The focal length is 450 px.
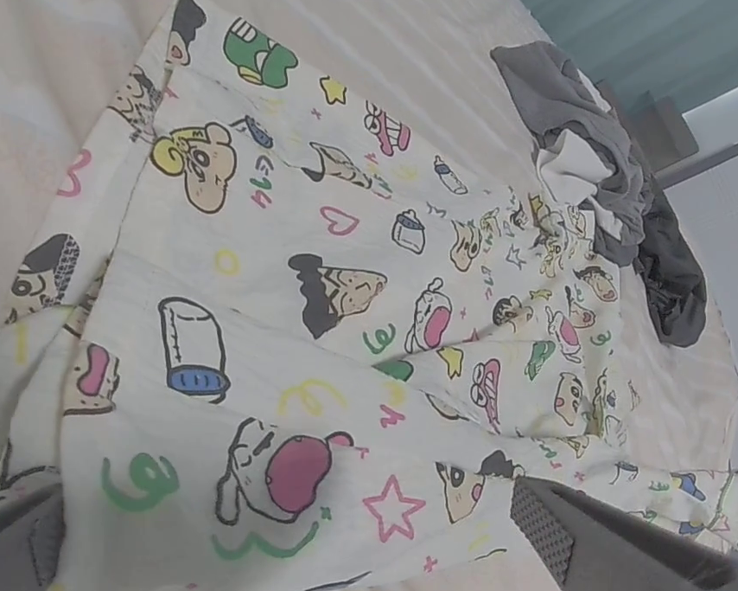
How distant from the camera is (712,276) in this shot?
1375mm

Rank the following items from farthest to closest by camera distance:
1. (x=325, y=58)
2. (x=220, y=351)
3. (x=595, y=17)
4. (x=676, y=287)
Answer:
(x=595, y=17), (x=676, y=287), (x=325, y=58), (x=220, y=351)

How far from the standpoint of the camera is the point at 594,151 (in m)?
0.56

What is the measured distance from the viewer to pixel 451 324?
10.98 inches

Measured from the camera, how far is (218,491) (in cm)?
11.7

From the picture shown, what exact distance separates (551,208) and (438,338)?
0.28 m

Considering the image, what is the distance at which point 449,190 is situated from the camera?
0.32 metres

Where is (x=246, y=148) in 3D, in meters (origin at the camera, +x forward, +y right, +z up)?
(0.198, -0.057, 0.069)

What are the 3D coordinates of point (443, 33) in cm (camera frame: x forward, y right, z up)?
(48.6, 9.7, 31.0)

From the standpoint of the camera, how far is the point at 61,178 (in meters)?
0.14

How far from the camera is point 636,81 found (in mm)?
1653

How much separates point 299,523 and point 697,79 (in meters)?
2.26

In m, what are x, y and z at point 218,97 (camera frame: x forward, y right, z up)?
(0.188, -0.069, 0.092)

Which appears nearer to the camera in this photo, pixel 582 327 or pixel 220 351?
pixel 220 351

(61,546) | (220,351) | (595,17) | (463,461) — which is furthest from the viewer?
(595,17)

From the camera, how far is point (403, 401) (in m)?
0.18

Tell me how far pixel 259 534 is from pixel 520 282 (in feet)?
0.98

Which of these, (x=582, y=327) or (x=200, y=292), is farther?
(x=582, y=327)

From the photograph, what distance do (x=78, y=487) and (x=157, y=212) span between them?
0.10 meters

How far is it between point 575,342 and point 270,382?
1.116 ft

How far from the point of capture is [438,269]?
0.28 meters

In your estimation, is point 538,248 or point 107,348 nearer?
point 107,348

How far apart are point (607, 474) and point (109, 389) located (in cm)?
29.6
